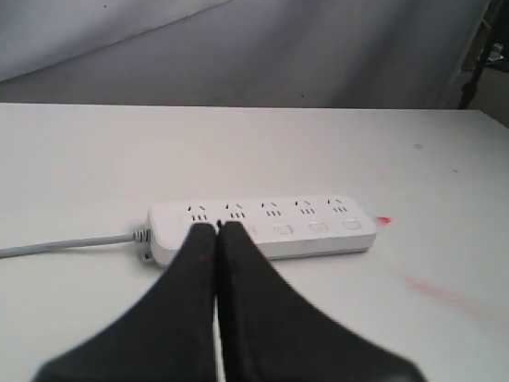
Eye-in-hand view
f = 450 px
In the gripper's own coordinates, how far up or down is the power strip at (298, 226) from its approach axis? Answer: Down: 6.5 inches
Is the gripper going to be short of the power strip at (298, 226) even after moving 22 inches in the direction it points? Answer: No
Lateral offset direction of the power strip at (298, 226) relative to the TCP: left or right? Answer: right
